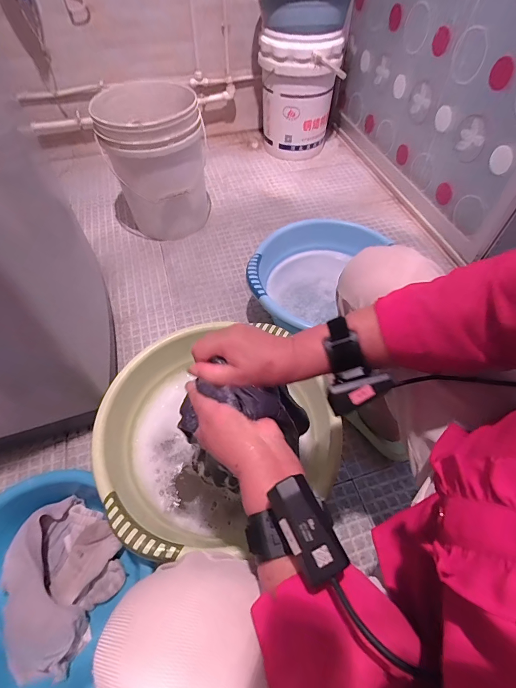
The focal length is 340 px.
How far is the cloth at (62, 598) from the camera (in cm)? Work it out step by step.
Endpoints: (101, 512), (9, 670)
Real span ≈ 30.6 cm
Span in the image = sqrt((101 - 9)^2 + (670 - 512)^2) = 183 px
Distance from the camera = focal length * real span / span in the image = 340 * 30.6 / 183 = 56.9 cm
